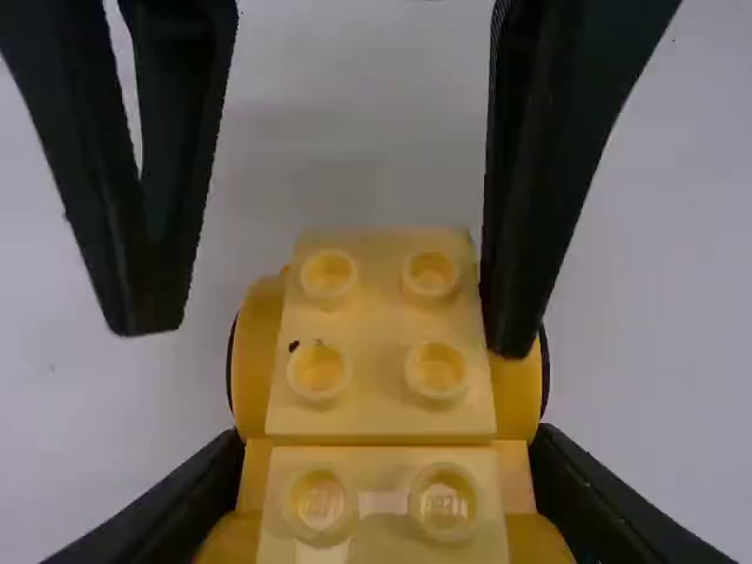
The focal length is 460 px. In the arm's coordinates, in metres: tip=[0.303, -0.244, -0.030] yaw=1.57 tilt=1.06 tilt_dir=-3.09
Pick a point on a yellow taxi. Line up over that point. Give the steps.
Yellow taxi: pixel (382, 354)
Going straight down, the gripper lands at: (388, 452)
Gap right in the image ≈ 0.002 m
Gap up in the image ≈ 0.006 m
Image right, in the arm's axes = (cos(yaw), sin(yaw)) = (cos(1.57), sin(1.57)) = (0.001, 1.000)
Image up, in the arm's axes = (-sin(yaw), cos(yaw)) = (-1.000, 0.001)
Move = gap right * image right + gap up * image up = 0.002 * (0.001, 1.000) + 0.006 * (-1.000, 0.001) = (-0.006, 0.002) m
Target = tip + move = (0.303, -0.244) + (-0.006, 0.002) = (0.297, -0.242) m
Length of the move = sqrt((-0.006)^2 + 0.002^2) = 0.006 m
Lined up already (within 0.02 m)? 0.006 < 0.02, so yes
